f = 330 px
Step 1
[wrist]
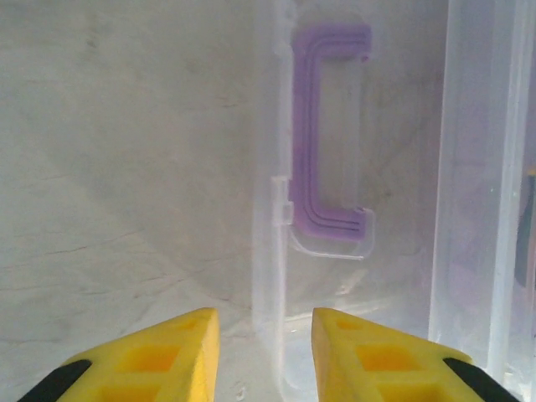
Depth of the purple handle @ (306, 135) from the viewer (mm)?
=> 197 millimeters.
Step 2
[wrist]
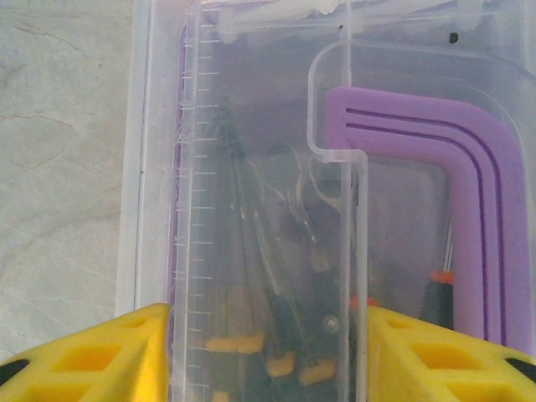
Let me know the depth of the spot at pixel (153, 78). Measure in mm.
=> 218 millimeters.
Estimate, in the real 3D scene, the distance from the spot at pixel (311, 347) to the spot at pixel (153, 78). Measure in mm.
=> 203 millimeters.
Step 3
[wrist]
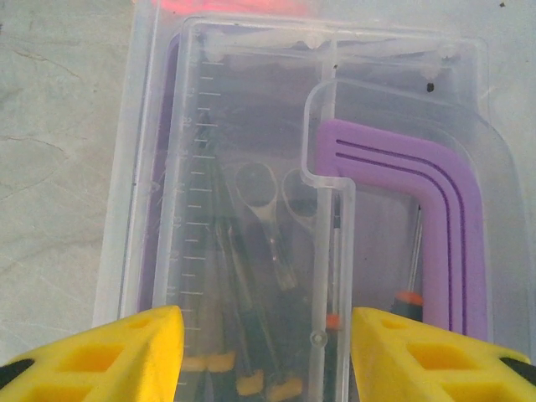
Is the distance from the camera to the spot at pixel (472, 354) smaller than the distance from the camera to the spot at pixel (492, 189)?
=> Yep.
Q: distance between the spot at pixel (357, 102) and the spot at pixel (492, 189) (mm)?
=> 107 millimeters.
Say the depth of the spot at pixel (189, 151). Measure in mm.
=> 215 millimeters.
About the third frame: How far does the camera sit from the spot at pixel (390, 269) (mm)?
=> 212 millimeters.
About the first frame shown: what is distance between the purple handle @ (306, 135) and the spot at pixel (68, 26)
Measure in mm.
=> 129 millimeters.
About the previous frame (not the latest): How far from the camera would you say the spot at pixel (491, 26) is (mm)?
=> 223 millimeters.
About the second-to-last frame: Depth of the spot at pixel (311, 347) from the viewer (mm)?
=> 207 millimeters.
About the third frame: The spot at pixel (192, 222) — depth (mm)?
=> 211 millimeters.
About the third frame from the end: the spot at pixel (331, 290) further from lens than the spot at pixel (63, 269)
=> Yep.
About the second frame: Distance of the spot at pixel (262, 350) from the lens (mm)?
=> 207 millimeters.
